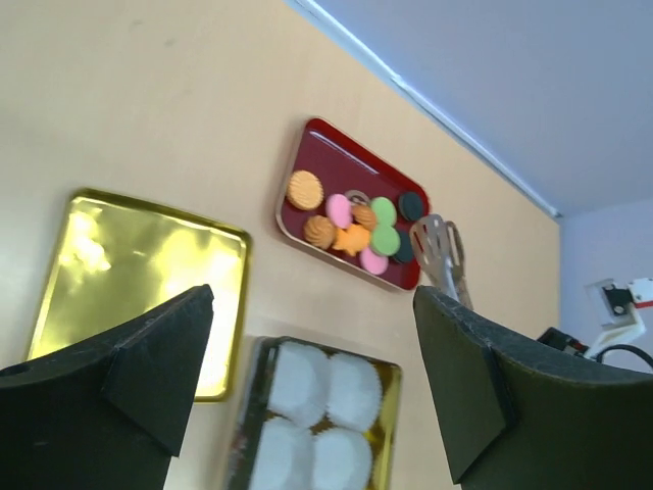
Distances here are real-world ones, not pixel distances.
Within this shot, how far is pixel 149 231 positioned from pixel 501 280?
0.598 meters

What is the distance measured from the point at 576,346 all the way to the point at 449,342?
26.7cm

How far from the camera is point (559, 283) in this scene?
858 mm

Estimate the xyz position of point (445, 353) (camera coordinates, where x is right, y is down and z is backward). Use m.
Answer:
(0.034, 0.030, -0.116)

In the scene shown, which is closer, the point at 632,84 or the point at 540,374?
the point at 540,374

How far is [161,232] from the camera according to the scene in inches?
15.03

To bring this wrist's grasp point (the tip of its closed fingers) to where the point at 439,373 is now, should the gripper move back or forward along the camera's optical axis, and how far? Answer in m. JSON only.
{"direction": "back", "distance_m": 0.026}

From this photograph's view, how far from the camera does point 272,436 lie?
1.293ft

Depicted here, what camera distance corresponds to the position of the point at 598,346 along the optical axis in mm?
309

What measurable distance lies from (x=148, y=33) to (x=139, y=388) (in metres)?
0.431

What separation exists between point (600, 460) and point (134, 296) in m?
0.371

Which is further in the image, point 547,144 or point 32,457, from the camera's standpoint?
point 547,144

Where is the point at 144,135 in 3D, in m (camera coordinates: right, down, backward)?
(-0.181, -0.113, -0.388)

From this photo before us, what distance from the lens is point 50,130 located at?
34.1cm

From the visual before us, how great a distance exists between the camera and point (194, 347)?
132mm

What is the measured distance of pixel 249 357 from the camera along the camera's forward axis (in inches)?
16.17

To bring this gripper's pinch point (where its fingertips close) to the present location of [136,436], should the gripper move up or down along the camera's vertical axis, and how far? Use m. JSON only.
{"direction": "down", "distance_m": 0.027}

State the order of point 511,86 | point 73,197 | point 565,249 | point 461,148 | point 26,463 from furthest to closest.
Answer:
1. point 565,249
2. point 461,148
3. point 511,86
4. point 73,197
5. point 26,463

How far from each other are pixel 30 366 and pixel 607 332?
0.363m

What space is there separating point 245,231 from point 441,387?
13.10 inches

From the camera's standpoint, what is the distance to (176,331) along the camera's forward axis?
0.380 ft

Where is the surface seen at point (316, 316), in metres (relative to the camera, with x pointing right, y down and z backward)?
(-0.015, 0.078, -0.471)

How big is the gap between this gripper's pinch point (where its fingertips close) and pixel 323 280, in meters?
0.337

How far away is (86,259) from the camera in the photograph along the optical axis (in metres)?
0.340

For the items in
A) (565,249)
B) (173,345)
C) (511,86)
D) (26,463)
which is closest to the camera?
(26,463)

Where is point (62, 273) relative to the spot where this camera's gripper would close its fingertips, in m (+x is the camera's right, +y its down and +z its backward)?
(-0.216, 0.002, -0.179)

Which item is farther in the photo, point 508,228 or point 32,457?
point 508,228
